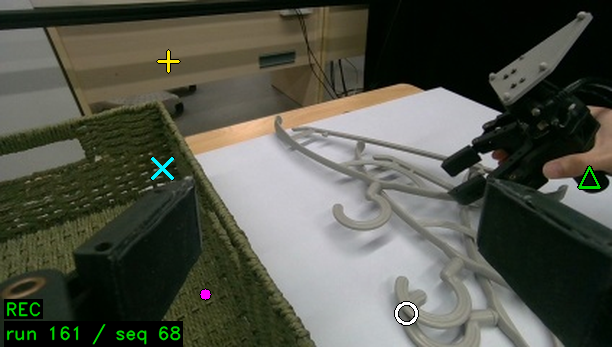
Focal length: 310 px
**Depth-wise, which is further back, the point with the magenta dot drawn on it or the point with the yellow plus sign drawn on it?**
point with the yellow plus sign drawn on it

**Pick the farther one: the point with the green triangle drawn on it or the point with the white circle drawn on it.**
point with the green triangle drawn on it

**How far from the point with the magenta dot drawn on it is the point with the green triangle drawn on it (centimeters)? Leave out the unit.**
38.8

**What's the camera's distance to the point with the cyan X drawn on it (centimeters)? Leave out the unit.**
38.1

